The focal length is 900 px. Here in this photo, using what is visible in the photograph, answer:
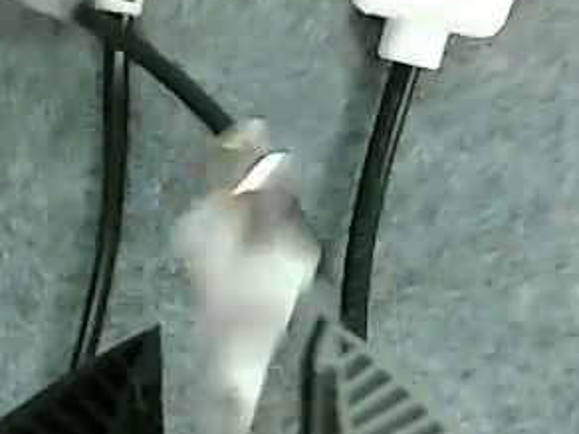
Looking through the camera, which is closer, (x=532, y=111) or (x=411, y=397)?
(x=411, y=397)

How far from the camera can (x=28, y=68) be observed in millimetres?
187

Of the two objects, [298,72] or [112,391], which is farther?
[298,72]

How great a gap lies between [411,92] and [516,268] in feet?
0.139

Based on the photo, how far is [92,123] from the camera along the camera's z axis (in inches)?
7.44

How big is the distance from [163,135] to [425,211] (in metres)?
0.056

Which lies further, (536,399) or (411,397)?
(536,399)

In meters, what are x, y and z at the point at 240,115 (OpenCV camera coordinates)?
(-0.010, -0.021, 0.186)

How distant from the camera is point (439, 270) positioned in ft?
0.618

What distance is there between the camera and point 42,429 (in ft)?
0.340

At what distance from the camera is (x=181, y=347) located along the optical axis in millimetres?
195

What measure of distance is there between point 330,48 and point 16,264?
0.082m

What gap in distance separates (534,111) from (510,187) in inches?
0.60

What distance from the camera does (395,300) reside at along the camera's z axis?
19.0cm

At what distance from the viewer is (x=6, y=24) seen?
7.32 inches

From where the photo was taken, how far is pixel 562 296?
0.615 ft

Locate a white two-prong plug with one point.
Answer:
(238, 256)

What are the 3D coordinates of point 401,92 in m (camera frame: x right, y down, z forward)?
(0.021, -0.024, 0.175)
